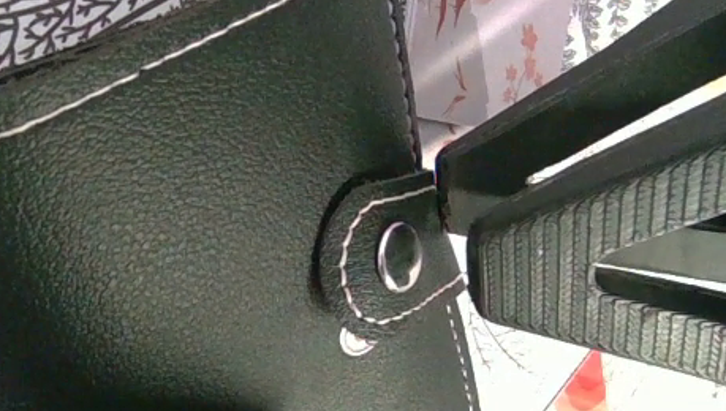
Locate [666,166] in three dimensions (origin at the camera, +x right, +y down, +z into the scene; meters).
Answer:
(0.036, -0.005, 0.087)

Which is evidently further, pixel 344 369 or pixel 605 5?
pixel 605 5

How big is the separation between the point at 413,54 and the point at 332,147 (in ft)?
0.13

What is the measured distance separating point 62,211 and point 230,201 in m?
0.02

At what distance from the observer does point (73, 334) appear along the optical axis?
6.9 cm

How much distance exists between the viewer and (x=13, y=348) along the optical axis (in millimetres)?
64

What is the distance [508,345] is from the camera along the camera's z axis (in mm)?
173

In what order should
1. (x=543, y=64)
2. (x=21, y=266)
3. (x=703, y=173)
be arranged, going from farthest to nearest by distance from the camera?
1. (x=543, y=64)
2. (x=703, y=173)
3. (x=21, y=266)

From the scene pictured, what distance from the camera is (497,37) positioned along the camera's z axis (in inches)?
5.61

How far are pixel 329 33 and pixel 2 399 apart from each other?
5.8 cm

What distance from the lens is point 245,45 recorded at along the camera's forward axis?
0.08 m

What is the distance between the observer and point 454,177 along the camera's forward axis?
11.4 cm

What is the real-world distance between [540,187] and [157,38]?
0.175ft

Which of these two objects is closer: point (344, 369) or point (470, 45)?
point (344, 369)

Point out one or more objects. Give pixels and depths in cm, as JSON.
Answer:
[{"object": "black wallet", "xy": [139, 280], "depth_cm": 7.4}]

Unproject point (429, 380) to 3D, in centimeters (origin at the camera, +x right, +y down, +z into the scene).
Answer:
(1.1, 3.0, 11.7)

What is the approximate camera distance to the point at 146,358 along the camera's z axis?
0.08 meters

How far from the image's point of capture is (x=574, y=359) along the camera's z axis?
0.661ft
